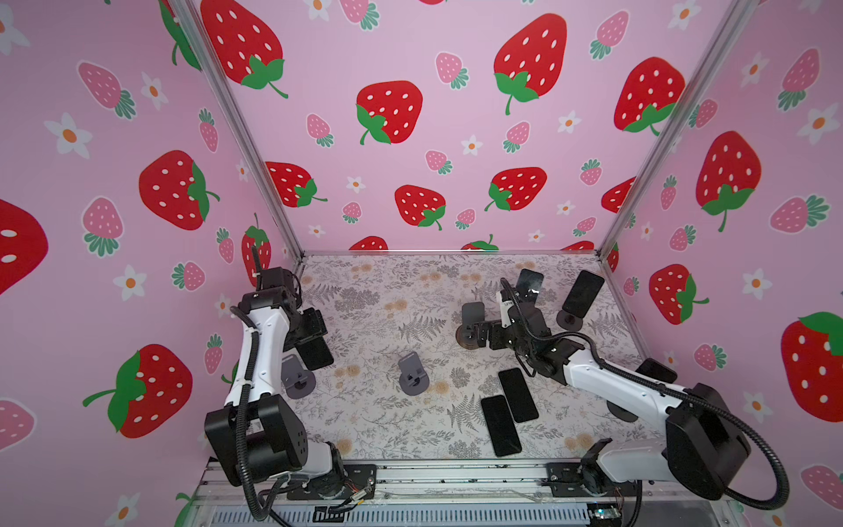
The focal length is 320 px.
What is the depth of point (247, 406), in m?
0.420
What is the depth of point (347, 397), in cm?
88.8
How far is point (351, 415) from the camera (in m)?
0.855
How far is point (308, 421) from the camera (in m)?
0.848
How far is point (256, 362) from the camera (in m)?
0.467
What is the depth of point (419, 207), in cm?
111.6
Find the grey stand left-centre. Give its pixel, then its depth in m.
(414, 380), 0.859 m
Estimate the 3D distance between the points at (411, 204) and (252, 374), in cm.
79.1
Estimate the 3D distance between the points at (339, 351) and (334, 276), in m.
0.308
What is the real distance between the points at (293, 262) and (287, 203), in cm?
25.6
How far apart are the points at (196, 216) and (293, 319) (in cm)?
36.4
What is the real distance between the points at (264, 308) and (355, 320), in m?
0.503
